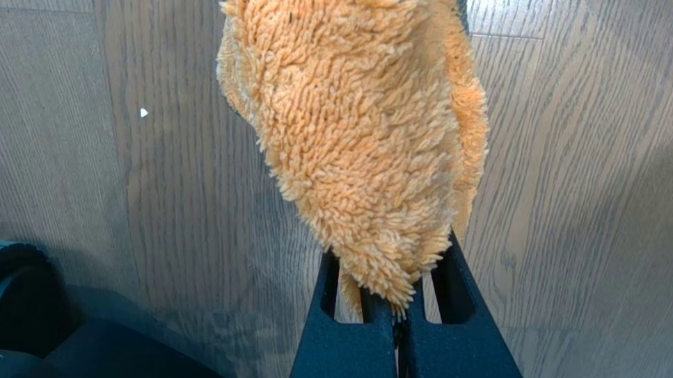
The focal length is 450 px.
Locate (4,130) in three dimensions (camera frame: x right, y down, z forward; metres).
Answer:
(-0.311, -0.054, 0.421)

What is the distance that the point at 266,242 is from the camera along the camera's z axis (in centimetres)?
46.4

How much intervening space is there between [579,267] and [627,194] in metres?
0.094

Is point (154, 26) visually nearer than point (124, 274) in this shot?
Yes

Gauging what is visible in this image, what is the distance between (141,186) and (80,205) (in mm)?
69

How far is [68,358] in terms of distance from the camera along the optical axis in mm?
390

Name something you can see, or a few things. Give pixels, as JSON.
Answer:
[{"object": "cloth", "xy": [359, 108]}]

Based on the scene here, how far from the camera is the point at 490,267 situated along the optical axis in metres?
0.481

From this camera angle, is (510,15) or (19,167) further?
(19,167)

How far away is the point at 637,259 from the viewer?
0.473 m

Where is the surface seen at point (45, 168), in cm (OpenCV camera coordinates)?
(-28.2, -2.0, 43.6)

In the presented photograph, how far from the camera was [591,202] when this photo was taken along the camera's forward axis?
447mm

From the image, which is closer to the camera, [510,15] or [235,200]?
[510,15]

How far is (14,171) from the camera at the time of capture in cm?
43.8

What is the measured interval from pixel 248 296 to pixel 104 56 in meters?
0.274

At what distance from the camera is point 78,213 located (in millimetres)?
455

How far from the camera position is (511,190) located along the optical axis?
44.3 centimetres

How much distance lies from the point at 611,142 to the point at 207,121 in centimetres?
38.2
